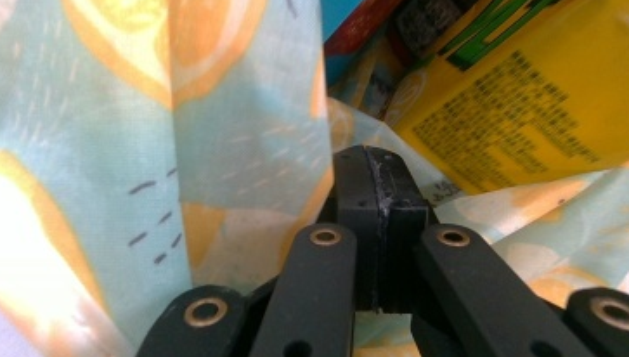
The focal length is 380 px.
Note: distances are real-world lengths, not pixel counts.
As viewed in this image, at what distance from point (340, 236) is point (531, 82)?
0.163ft

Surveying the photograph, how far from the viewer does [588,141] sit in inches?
3.03

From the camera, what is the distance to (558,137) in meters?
0.08

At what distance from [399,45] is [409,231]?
11.2 centimetres

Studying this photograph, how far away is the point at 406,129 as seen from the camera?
9.6 centimetres

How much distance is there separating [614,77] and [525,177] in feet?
0.09

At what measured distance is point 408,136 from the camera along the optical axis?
0.313 ft

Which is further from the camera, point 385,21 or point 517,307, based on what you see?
point 385,21

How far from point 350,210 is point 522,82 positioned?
44 millimetres

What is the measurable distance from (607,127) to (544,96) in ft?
0.04

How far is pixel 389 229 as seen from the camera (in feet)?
0.26

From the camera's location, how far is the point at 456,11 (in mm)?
139

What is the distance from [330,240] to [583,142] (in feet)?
0.19

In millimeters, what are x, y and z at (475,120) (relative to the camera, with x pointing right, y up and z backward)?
(38, 14, -87)

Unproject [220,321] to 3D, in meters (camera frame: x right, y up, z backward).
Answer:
(-0.014, -0.021, -0.057)

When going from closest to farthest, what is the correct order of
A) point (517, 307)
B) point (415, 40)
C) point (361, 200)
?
point (517, 307) < point (361, 200) < point (415, 40)

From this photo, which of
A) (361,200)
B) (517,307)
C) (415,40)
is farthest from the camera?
(415,40)

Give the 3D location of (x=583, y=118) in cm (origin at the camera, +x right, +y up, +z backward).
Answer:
(5.5, 1.2, -7.5)

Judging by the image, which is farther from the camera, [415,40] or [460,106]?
[415,40]

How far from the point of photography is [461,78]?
8.8 cm

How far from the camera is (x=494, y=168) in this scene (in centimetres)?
9.2

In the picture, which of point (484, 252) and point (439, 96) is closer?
point (484, 252)

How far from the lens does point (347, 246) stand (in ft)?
0.23
